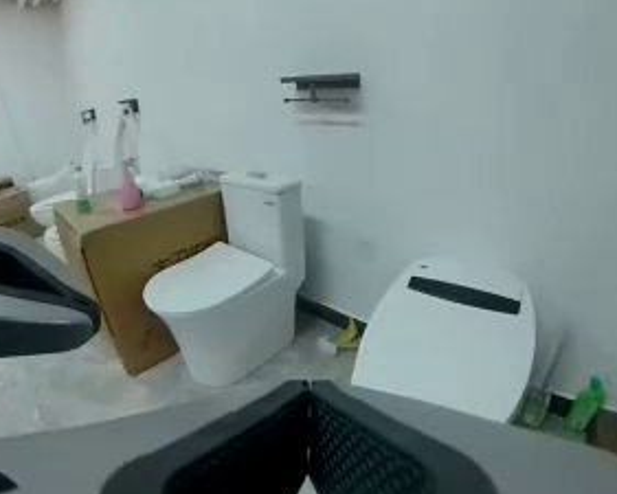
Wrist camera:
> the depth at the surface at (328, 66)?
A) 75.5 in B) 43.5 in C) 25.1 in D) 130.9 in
B
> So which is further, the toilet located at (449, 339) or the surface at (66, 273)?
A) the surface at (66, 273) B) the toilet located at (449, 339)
B
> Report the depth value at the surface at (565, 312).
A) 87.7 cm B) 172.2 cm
A
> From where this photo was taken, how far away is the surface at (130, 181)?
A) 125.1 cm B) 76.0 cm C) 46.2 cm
A
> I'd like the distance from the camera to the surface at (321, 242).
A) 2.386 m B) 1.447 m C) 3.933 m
B
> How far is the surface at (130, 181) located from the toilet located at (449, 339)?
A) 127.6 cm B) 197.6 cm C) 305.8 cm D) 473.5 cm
A
